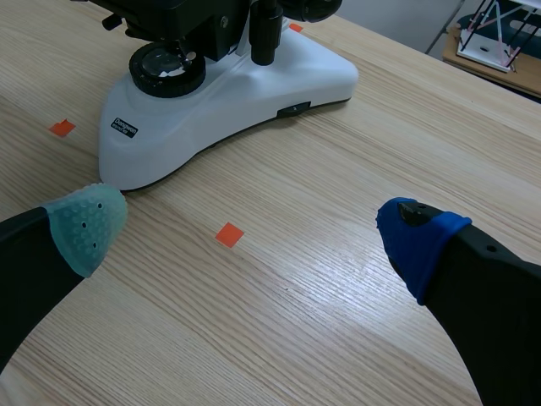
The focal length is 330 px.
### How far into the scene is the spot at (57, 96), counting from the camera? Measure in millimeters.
364

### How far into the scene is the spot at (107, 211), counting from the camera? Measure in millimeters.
103

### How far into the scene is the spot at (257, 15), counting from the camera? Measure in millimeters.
267

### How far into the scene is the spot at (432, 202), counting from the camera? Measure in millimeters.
350

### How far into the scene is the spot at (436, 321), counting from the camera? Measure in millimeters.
286

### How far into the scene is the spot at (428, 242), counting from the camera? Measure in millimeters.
91

